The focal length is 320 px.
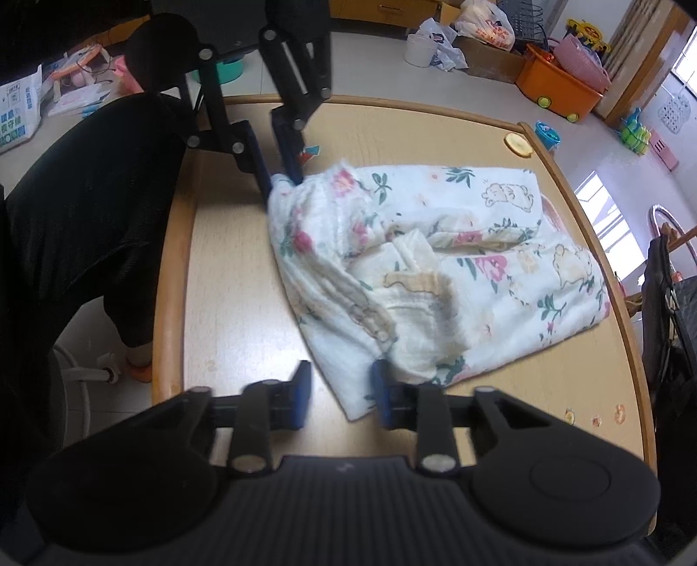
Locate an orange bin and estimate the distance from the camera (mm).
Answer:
(562, 92), 1279 mm

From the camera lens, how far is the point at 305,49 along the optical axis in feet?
0.52

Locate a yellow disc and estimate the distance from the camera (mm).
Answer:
[519,144], 311 mm

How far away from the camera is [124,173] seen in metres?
0.25

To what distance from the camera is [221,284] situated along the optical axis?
186 millimetres

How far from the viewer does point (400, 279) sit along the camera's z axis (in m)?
0.17

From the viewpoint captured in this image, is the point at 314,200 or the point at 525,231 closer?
the point at 314,200

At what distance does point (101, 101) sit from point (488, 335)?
1.60 meters

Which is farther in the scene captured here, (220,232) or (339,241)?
(220,232)

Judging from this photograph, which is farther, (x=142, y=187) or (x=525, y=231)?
(x=142, y=187)

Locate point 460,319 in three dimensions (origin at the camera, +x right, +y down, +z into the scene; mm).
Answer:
(62, 15, 162)

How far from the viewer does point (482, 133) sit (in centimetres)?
31.2

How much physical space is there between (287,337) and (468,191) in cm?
17.2

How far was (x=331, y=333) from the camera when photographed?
168 millimetres

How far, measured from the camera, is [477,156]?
0.944 ft

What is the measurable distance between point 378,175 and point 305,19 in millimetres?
121

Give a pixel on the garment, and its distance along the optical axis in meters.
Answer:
[458, 244], 0.203 meters

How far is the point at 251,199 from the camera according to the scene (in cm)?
21.6

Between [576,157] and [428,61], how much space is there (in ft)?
2.98

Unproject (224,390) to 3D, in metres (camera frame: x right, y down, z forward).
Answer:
(-0.064, 0.054, 0.161)
